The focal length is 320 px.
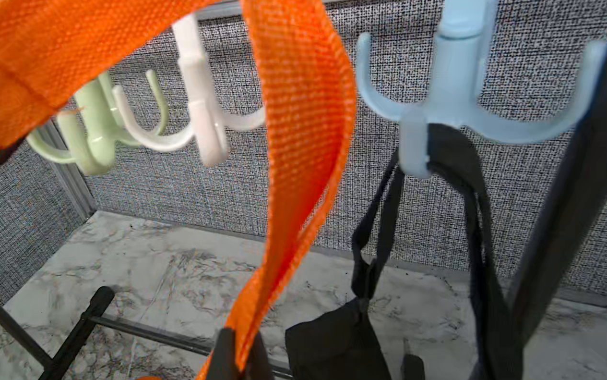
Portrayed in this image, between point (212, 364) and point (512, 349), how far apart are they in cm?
14.6

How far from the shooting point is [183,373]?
1.757 ft

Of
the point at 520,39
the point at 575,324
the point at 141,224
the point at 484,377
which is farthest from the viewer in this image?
the point at 141,224

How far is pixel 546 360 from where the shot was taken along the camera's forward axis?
54.6cm

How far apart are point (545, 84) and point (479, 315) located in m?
0.375

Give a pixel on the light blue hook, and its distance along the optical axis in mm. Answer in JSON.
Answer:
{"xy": [459, 87], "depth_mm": 138}

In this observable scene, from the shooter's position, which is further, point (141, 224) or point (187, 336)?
point (141, 224)

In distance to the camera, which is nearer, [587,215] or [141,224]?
[587,215]

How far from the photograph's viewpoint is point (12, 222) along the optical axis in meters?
0.694

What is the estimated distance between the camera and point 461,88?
138 mm

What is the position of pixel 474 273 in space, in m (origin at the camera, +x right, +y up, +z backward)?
(0.068, -0.031, -0.152)

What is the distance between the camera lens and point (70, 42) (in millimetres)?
104

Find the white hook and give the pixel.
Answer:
[205,121]

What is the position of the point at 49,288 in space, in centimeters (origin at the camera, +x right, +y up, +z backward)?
(-59.8, -21.8, -67.4)

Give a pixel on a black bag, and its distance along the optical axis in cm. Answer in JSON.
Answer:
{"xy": [341, 375], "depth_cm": 28.0}

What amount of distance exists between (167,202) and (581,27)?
78.1 cm

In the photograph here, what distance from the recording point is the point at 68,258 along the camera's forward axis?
739 millimetres

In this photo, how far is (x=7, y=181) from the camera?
2.192 ft

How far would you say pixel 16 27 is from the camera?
0.091 metres

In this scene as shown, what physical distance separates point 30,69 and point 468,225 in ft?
0.591
